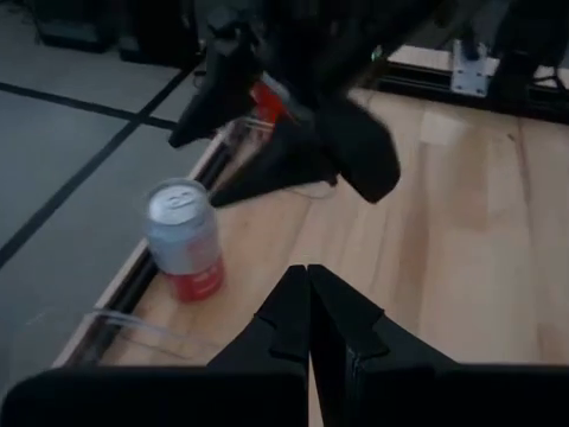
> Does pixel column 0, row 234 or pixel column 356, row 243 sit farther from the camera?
Pixel column 0, row 234
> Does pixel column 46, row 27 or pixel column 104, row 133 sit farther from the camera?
Pixel column 46, row 27
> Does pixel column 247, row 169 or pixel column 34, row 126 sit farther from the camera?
Pixel column 34, row 126
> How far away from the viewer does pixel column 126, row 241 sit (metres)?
Around 1.46 metres
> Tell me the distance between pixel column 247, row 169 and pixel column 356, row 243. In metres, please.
Around 0.25 metres
